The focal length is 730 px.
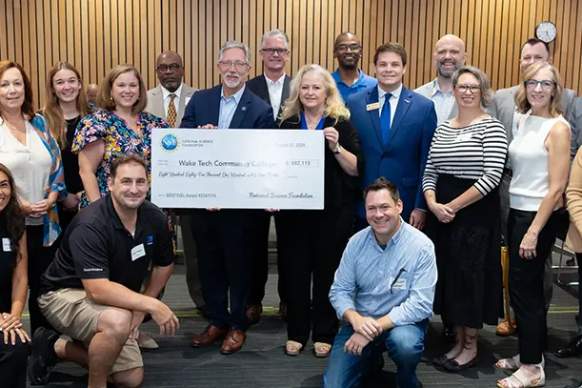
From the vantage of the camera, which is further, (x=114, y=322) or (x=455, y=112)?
(x=455, y=112)

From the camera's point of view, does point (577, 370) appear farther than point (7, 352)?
Yes

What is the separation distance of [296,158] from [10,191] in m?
1.47

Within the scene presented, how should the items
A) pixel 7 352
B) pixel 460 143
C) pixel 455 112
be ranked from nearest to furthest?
1. pixel 7 352
2. pixel 460 143
3. pixel 455 112

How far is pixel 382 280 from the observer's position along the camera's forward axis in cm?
345

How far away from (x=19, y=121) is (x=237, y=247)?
1349 millimetres

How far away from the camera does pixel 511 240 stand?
3799mm

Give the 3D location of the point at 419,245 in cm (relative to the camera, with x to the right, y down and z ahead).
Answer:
(60, 24, 343)

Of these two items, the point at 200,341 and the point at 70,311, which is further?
the point at 200,341

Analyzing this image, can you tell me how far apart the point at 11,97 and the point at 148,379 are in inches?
63.7

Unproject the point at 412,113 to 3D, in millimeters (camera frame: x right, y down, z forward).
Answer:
(655, -431, 3960)

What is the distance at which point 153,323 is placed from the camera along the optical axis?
4.66m

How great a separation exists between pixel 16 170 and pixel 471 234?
235 centimetres

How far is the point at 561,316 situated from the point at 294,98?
2429mm

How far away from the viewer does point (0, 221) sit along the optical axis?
325 centimetres

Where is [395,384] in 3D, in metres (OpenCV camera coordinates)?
(0.54, 0.98, 3.75)

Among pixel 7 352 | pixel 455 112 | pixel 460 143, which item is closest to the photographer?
pixel 7 352

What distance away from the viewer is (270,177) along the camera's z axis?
3.90 metres

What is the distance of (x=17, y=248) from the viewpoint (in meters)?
3.32

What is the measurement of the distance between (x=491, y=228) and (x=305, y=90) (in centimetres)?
121

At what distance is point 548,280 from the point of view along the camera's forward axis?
180 inches

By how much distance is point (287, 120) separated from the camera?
4.00 metres

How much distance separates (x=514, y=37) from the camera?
10246mm
